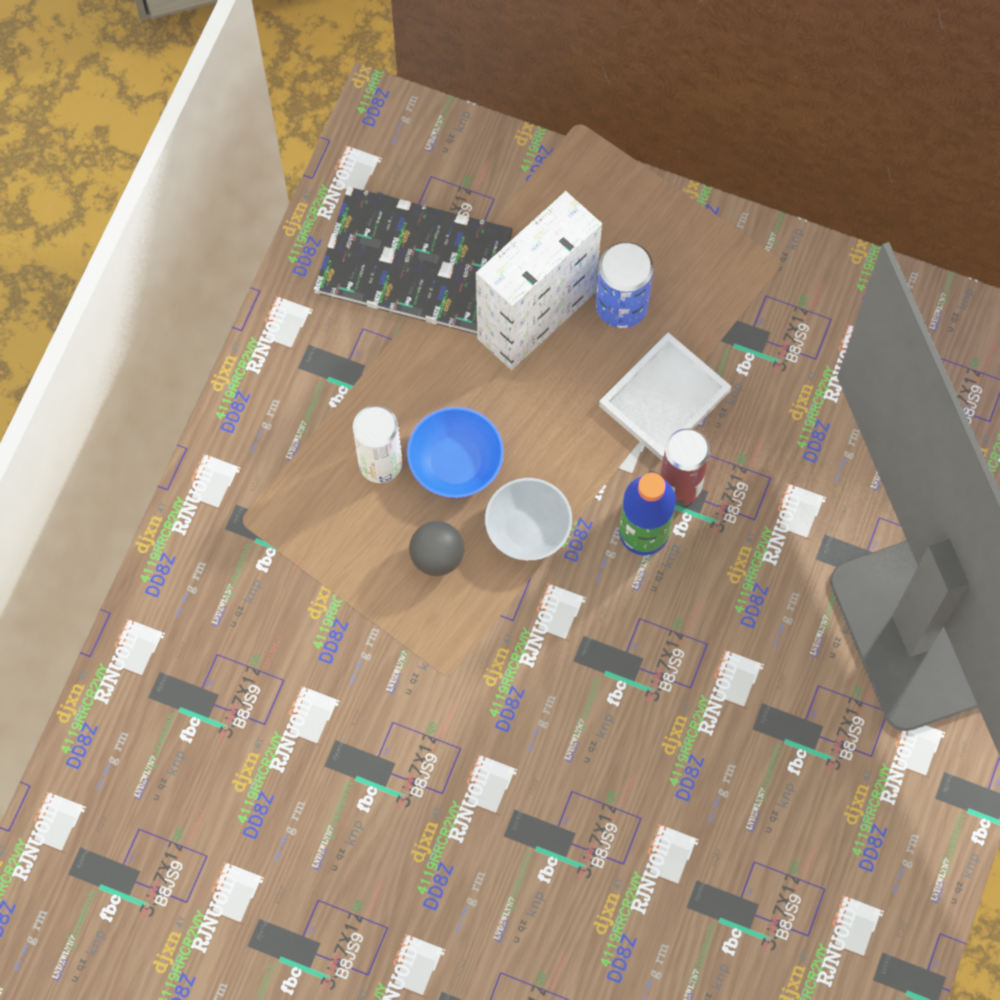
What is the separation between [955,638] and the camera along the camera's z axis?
9.318 ft

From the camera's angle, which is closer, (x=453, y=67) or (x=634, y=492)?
(x=634, y=492)

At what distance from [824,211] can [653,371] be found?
1.596 ft

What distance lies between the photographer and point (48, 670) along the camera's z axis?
342.6cm

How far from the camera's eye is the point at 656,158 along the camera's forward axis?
3473mm

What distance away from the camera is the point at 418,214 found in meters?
3.151

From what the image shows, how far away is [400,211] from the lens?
124.10 inches

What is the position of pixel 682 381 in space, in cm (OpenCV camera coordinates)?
(22.7, -14.7, 308.5)

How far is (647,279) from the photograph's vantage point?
118.23 inches

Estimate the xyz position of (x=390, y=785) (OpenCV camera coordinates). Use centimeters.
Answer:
(-12.9, 33.6, 292.1)

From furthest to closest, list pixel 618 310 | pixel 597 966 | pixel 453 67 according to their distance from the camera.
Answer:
pixel 453 67 > pixel 618 310 > pixel 597 966

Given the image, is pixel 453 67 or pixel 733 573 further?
pixel 453 67

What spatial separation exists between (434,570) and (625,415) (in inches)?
12.59

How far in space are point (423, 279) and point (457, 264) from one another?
4.7 cm

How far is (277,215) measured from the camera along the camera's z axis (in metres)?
3.739

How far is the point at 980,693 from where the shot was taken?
2.813 m

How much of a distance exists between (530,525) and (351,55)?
1.476 meters

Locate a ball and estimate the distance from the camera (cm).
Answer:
(436,548), 294.8 cm

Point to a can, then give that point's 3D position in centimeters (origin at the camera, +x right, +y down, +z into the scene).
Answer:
(685, 464), at (21.8, -4.2, 291.0)
